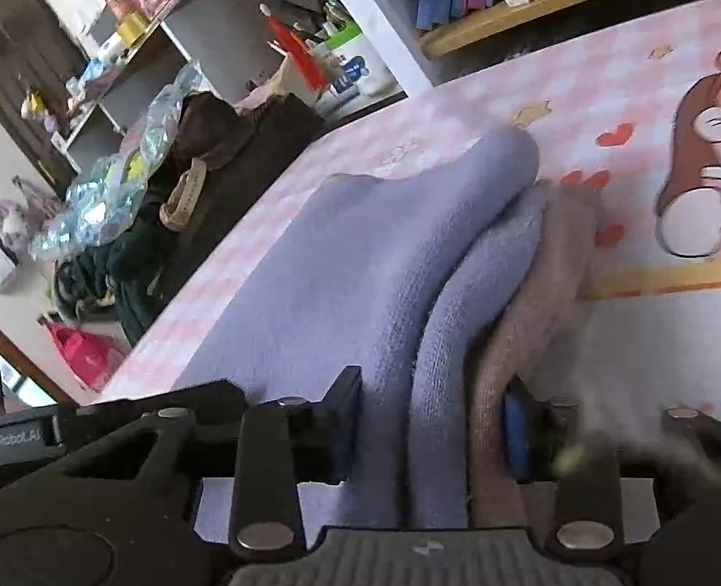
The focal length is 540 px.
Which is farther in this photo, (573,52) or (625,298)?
(573,52)

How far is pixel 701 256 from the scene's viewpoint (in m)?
0.184

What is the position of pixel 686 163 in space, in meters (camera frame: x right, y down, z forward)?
(0.158, -0.062, 0.225)

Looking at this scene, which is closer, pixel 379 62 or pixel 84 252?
pixel 379 62

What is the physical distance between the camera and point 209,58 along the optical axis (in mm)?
845

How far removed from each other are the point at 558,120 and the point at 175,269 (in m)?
0.464

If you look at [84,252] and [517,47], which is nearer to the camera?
[517,47]

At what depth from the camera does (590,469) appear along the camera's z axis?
0.070 metres

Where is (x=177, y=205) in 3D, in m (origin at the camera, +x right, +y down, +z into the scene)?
(-0.245, -0.112, 0.690)

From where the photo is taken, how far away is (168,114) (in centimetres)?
62.4

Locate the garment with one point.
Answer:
(371, 267)

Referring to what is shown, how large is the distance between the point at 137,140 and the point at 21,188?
6.586 ft

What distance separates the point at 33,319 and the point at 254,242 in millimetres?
2304

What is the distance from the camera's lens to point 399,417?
108mm

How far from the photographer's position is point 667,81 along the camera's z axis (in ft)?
0.940

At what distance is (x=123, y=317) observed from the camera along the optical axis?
67.3 centimetres

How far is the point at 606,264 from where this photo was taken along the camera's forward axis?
0.217 metres

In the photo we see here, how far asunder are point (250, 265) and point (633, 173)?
357 millimetres
